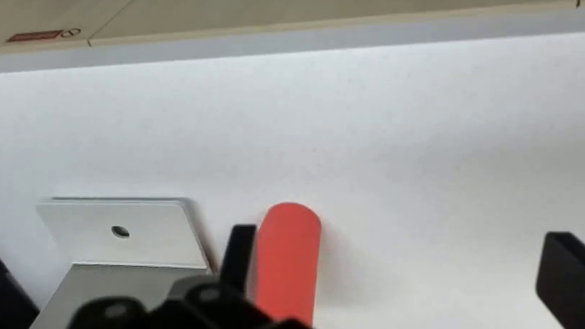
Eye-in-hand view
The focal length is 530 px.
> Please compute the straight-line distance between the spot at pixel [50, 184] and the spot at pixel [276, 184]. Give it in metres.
0.265 m
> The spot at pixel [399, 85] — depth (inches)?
16.8 in
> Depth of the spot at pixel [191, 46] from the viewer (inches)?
18.4 in
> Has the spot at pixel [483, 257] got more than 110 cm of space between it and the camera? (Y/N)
N
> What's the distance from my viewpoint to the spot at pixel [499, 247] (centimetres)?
51.3 cm
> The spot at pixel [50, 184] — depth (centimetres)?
59.3 cm
